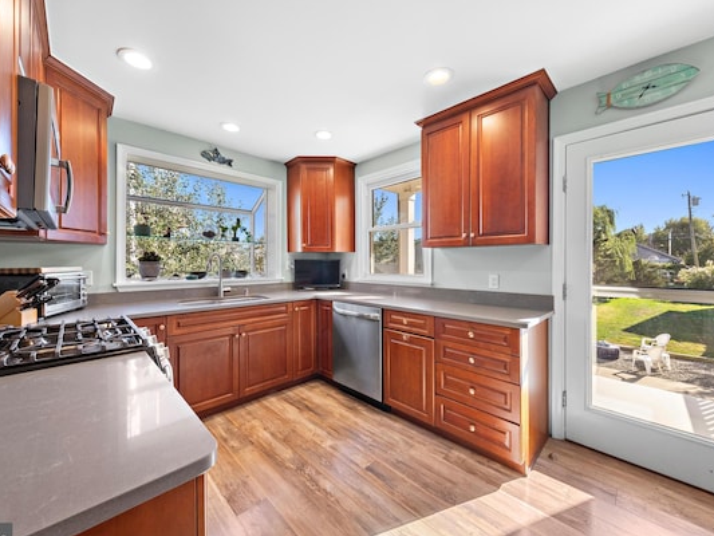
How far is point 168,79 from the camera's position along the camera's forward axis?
202 cm

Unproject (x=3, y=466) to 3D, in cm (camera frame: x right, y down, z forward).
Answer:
(-56, 31, 48)

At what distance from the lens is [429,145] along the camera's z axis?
260 centimetres

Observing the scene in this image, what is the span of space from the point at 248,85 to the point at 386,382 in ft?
7.91

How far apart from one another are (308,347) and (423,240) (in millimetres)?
1555

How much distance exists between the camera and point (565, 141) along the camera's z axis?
2.20 metres

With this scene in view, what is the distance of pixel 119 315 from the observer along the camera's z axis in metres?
1.95

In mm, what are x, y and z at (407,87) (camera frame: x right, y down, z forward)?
(341, -1225, 2167)

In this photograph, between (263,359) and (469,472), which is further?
(263,359)

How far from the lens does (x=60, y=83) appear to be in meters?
1.86

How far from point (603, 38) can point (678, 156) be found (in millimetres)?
789

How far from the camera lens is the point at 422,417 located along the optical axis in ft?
7.65

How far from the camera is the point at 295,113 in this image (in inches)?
98.1

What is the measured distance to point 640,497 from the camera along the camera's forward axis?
1699mm

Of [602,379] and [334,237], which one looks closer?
[602,379]

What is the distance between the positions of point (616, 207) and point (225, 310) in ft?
9.39

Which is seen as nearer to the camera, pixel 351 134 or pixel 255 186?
pixel 351 134

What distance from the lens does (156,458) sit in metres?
0.52

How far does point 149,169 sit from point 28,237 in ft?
4.20

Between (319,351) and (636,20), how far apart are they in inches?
125

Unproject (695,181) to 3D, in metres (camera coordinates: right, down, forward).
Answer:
(1.86, -0.48, 1.80)

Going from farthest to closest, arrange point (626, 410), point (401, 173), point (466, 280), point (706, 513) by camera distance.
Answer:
point (401, 173)
point (466, 280)
point (626, 410)
point (706, 513)

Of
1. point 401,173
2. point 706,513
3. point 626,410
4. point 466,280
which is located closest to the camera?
point 706,513
